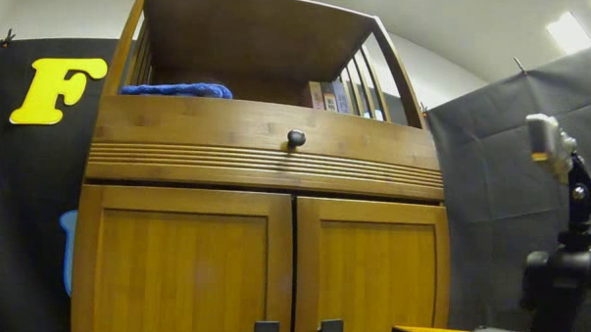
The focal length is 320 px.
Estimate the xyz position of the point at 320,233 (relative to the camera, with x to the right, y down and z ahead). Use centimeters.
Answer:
(3.7, 10.3, 42.1)

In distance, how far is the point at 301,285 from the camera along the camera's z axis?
383 mm

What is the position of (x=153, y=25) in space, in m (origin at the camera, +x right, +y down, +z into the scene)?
(-0.341, -0.448, 0.709)

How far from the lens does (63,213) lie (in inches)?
25.12

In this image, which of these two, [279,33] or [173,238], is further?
[279,33]

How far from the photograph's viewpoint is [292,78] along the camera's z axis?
0.980 metres

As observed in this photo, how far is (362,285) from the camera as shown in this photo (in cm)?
41.5

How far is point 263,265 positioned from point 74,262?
0.780 ft

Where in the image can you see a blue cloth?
(175,91)

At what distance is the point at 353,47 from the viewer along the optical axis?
87.0cm

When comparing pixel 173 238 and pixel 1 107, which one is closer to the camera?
pixel 173 238

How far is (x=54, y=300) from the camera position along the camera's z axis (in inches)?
21.31

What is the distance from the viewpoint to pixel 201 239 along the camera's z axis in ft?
1.185

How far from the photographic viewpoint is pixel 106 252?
12.22 inches

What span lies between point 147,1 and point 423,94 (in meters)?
1.692

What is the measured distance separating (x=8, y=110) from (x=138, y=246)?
0.805 m

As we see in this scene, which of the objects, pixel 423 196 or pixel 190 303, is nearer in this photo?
pixel 190 303

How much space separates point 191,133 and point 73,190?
1.713 feet
